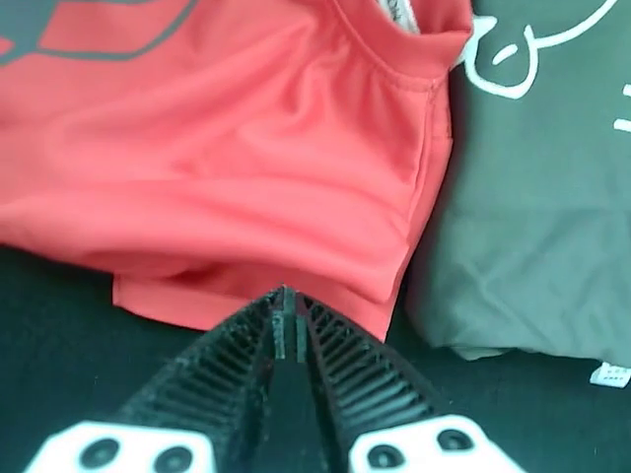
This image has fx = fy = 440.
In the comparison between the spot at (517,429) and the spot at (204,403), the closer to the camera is the spot at (204,403).
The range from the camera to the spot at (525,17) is 16 centimetres.
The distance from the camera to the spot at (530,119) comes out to 16 centimetres.
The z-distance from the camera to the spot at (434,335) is 17 centimetres.
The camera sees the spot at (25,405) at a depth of 18 centimetres.
